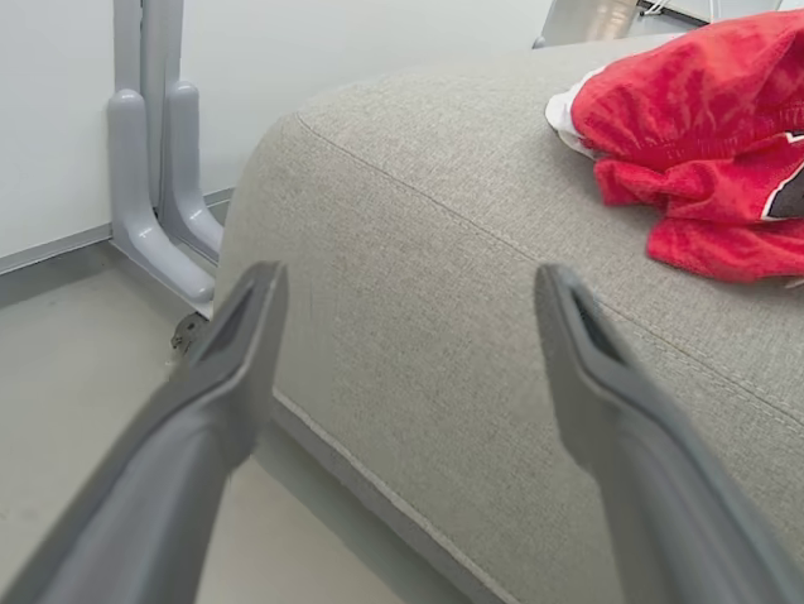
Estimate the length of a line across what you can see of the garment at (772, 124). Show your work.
Physical span: about 14.2 cm
Endpoints: (759, 15), (792, 276)
Apparent span = sqrt((792 - 759)^2 + (276 - 15)^2) = 263 px
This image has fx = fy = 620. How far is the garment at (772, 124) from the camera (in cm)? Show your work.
Distance = focal length * physical span / apparent span = 620 * 14.2 / 263 = 33.5 cm
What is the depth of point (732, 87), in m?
0.322
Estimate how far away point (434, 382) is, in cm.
38.2
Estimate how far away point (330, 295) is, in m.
0.420
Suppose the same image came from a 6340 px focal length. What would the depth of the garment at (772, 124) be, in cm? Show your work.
Distance = focal length * physical span / apparent span = 6340 * 14.2 / 263 = 342.3 cm
